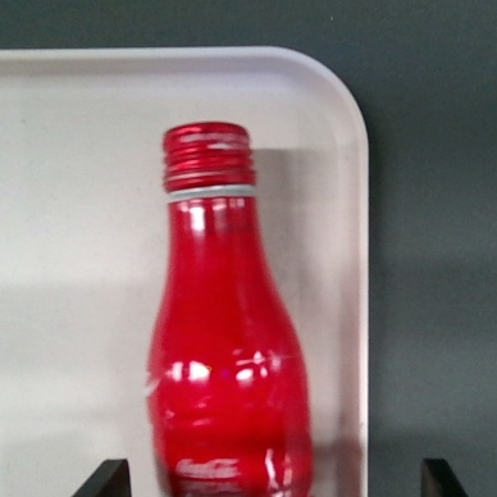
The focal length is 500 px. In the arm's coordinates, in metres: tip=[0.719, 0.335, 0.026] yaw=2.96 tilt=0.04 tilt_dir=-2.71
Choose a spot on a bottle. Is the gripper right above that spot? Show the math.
Bottle: at (227, 414)
Going straight down, the gripper lands at: (270, 468)
Error right in the picture ≈ -0.010 m
Error up in the picture ≈ 0.024 m
Picture right, in the arm's axes = (cos(yaw), sin(yaw)) = (cos(2.96), sin(2.96)) = (-0.984, 0.181)
Picture up, in the arm's axes = (-sin(yaw), cos(yaw)) = (-0.181, -0.984)
Move = error right × picture right + error up × picture up = -0.010 × (-0.984, 0.181) + 0.024 × (-0.181, -0.984) = (0.005, -0.025) m
Target = tip + move = (0.719, 0.335) + (0.005, -0.025) = (0.724, 0.310) m
Length of the move = √(0.005² + (-0.025)²) = 0.025 m
Lined up (within 0.02 m)? 0.025 ≥ 0.02, so no
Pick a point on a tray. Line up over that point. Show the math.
Tray: at (16, 247)
Going straight down, the gripper lands at: (270, 468)
Error right in the picture ≈ -0.093 m
Error up in the picture ≈ 0.070 m
Picture right, in the arm's axes = (cos(yaw), sin(yaw)) = (cos(2.96), sin(2.96)) = (-0.984, 0.181)
Picture up, in the arm's axes = (-sin(yaw), cos(yaw)) = (-0.181, -0.984)
Move = error right × picture right + error up × picture up = -0.093 × (-0.984, 0.181) + 0.070 × (-0.181, -0.984) = (0.079, -0.086) m
Target = tip + move = (0.719, 0.335) + (0.079, -0.086) = (0.798, 0.249) m
Length of the move = √(0.079² + (-0.086)²) = 0.117 m
Lined up already (within 0.02 m)? 0.117 ≥ 0.02, so no
